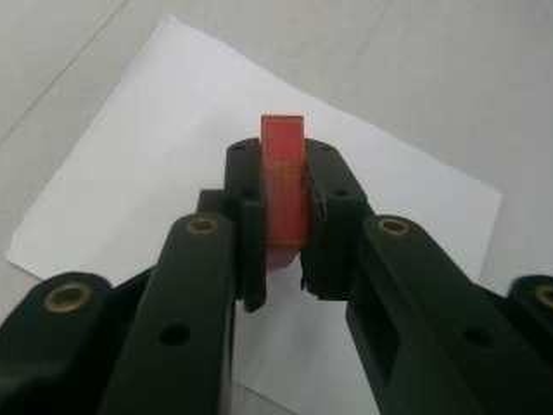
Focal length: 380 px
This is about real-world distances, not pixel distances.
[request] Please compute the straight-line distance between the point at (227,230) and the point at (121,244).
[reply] 5.7 centimetres
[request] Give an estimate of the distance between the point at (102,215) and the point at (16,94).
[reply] 5.6 centimetres
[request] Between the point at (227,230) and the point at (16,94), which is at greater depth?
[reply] the point at (16,94)
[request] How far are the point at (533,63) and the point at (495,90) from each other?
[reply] 2.6 centimetres
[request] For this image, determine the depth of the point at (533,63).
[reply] 16.8 centimetres
